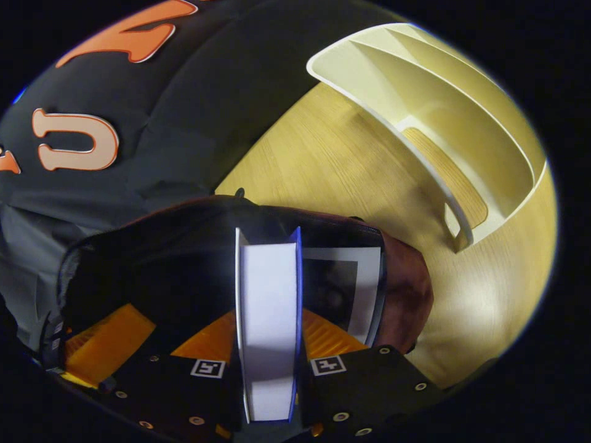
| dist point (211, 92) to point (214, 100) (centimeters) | 2.5 |
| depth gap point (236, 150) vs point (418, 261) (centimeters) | 31.3 |
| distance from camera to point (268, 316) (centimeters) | 10.0 |
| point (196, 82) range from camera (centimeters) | 27.1 |
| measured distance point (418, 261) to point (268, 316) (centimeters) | 19.2 |
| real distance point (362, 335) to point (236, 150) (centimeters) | 55.6 |
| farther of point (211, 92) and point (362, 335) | point (211, 92) |
